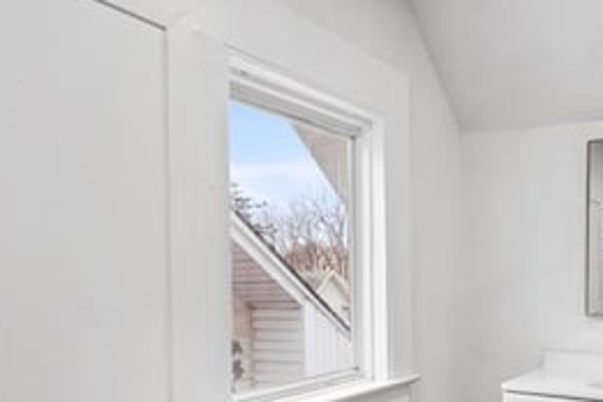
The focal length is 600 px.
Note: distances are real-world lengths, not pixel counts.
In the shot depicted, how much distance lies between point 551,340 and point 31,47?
1.95 m

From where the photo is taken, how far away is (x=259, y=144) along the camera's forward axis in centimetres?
193

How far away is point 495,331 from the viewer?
2.46 meters

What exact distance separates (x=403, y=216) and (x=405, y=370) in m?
0.58

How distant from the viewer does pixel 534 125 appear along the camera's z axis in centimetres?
244

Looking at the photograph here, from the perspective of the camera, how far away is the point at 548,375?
2168mm

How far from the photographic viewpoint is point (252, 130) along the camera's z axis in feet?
6.29

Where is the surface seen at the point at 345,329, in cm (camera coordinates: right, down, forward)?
(16, 46, 216)

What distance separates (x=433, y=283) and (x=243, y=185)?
3.04 ft

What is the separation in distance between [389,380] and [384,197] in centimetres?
65

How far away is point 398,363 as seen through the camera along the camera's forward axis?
213 cm

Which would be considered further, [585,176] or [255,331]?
[585,176]

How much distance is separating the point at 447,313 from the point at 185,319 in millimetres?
1291

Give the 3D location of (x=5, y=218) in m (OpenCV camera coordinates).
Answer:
(-0.50, 0.05, 1.28)

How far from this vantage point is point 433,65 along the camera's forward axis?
8.16ft

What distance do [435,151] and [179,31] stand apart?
1.21 metres

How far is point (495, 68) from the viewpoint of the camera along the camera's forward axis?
2.35m

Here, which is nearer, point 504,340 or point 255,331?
point 255,331

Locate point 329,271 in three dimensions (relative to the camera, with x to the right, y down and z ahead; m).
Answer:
(0.11, 0.25, 2.13)

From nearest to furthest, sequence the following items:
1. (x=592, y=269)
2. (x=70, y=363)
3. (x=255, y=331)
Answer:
(x=70, y=363), (x=255, y=331), (x=592, y=269)

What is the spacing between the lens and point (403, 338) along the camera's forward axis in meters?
2.17

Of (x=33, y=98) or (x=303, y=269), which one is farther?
(x=303, y=269)

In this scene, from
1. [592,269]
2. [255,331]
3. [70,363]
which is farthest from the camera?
[592,269]
